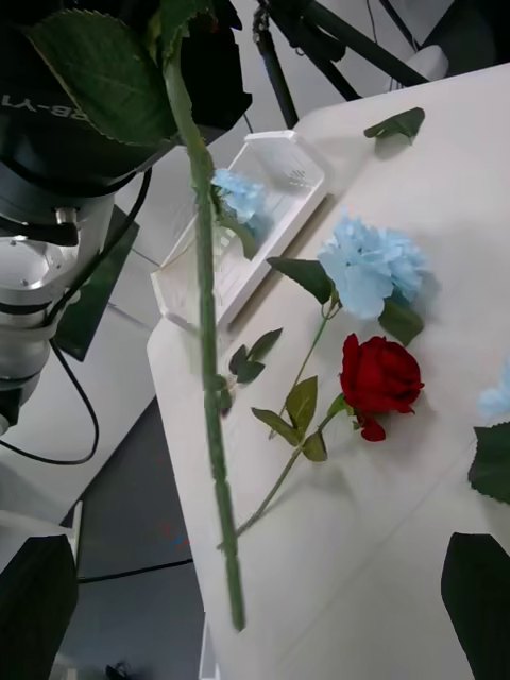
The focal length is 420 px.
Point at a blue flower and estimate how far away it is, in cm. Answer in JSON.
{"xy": [363, 268], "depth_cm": 39.4}
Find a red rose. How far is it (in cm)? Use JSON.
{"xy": [374, 376], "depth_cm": 34.9}
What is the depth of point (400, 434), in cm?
37.5
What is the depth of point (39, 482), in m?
2.958
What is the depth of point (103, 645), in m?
2.053
